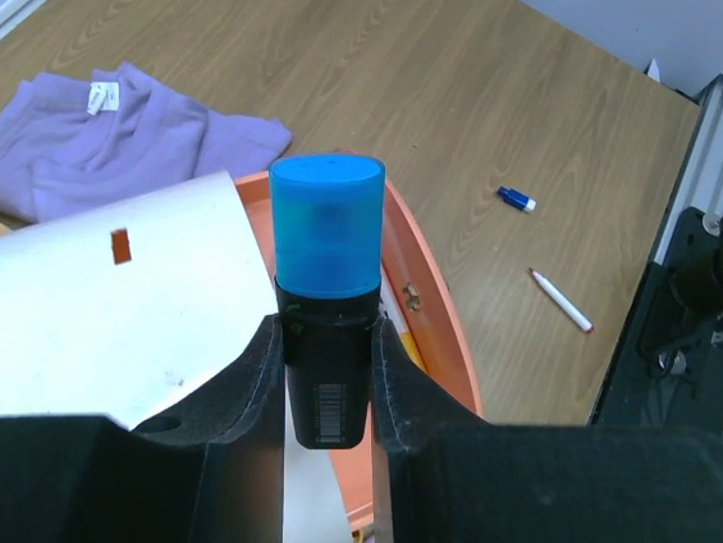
Input: Say which is nearer to the lens: the surface at 18,185 or the surface at 494,217.
Output: surface at 18,185
Input: Say which is nearer to the lens: the surface at 466,44 or the surface at 132,65.
Output: surface at 132,65
Input: Say which is nearer to the lens: the surface at 435,12 or the surface at 700,406.
Output: surface at 700,406
Input: Q: distance between the surface at 494,217 and the surface at 18,185, in cm? Number only.
Output: 45.4
Input: Estimate the camera's range to the surface at 106,142. Give it in cm. Number only.
Output: 44.6
Input: What's the spatial distance between the surface at 466,44 and the surface at 700,406, in cm? Number only.
Output: 47.6
